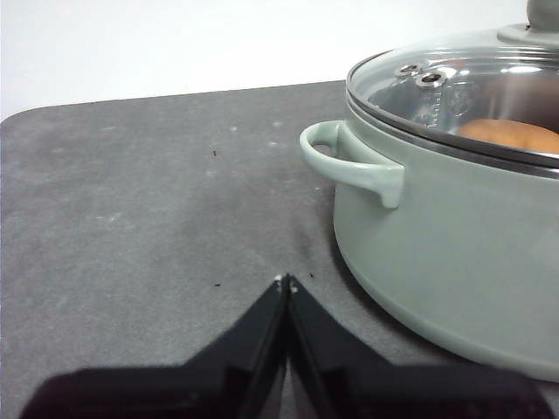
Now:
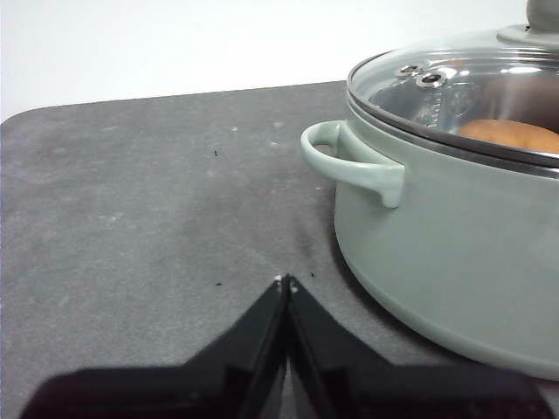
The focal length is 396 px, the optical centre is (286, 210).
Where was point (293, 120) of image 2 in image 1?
[292, 120]
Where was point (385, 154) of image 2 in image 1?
[384, 155]
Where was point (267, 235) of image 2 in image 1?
[266, 235]
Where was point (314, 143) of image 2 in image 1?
[314, 143]
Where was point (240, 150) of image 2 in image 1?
[239, 150]
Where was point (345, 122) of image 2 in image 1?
[344, 122]
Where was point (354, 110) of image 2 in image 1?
[353, 110]
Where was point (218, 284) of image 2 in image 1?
[217, 285]
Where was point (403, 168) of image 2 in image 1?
[402, 168]
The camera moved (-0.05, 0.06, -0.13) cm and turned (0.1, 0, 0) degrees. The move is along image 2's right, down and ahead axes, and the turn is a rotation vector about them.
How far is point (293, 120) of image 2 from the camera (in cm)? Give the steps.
In image 1: (292, 120)
Lens distortion: small
Corrected for the turn = (292, 120) rotated by (-0.1, 0, 0) degrees = (292, 121)
Parallax in x = 292 - 293 = -1 px, too small to triangulate
Depth ≈ 60.1 cm
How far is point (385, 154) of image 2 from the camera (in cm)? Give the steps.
In image 1: (384, 155)
Lens distortion: small
Corrected for the turn = (384, 155) rotated by (-0.1, 0, 0) degrees = (384, 156)
Parallax in y = 156 - 154 = 2 px, too small to triangulate
Depth ≈ 20.9 cm
